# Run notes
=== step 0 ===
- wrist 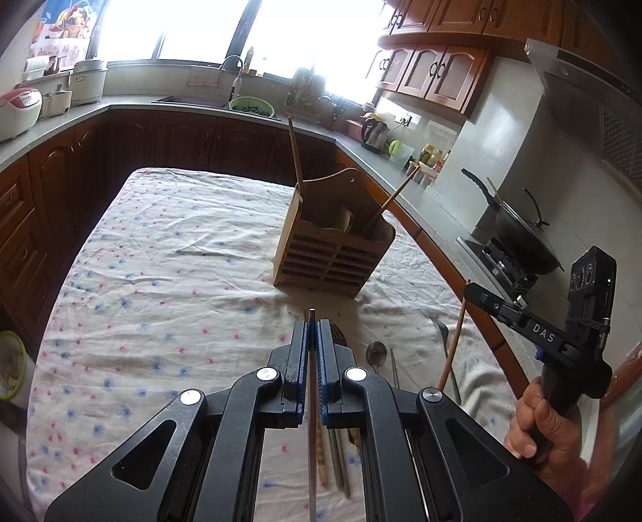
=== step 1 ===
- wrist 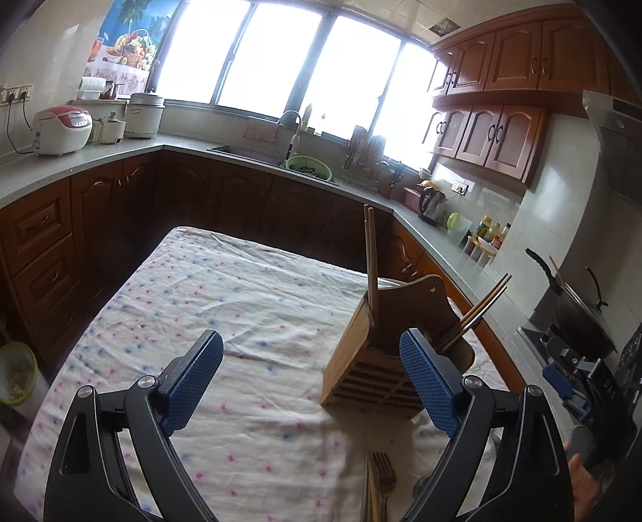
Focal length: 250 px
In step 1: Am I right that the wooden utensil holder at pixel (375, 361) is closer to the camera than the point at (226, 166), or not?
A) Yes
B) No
A)

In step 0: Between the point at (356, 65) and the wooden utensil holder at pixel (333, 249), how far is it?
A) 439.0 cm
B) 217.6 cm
B)

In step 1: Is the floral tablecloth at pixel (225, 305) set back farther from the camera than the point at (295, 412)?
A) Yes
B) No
A)

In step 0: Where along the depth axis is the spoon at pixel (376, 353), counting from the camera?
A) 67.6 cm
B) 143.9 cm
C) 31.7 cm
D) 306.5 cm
C)

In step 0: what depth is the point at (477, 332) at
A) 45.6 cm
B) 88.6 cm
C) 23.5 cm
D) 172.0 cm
A)

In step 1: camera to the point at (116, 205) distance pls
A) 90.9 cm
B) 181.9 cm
A)

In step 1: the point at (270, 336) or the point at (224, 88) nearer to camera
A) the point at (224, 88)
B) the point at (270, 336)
B)

